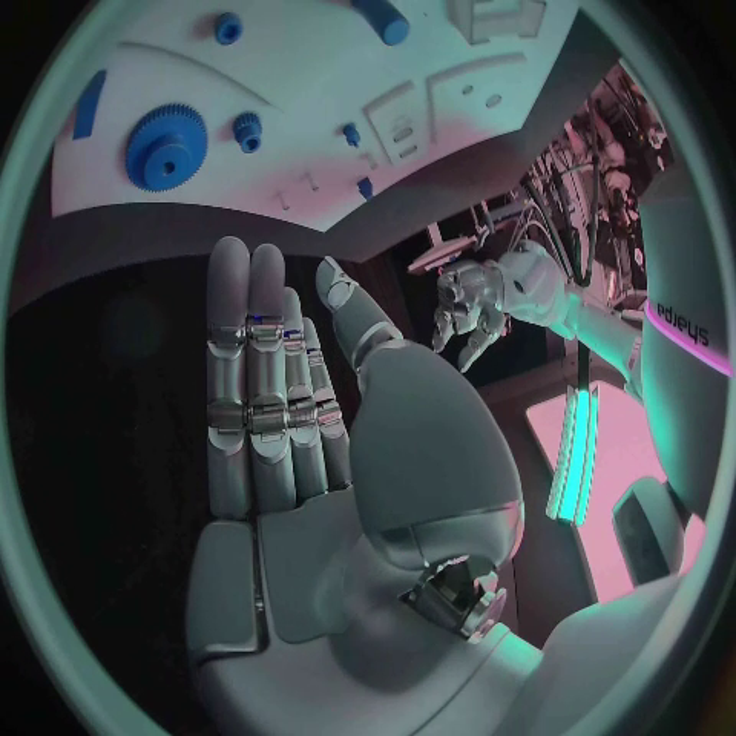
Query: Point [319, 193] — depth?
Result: The distance between the lens and point [319, 193] is 24.2 centimetres.
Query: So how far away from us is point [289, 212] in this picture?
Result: Looking through the camera, point [289, 212] is about 24.9 centimetres away.
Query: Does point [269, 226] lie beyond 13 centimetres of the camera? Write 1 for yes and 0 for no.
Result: 1
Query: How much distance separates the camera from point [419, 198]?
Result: From where the picture was taken, point [419, 198] is about 38.5 centimetres away.
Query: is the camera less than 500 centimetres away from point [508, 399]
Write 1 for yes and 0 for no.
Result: 1
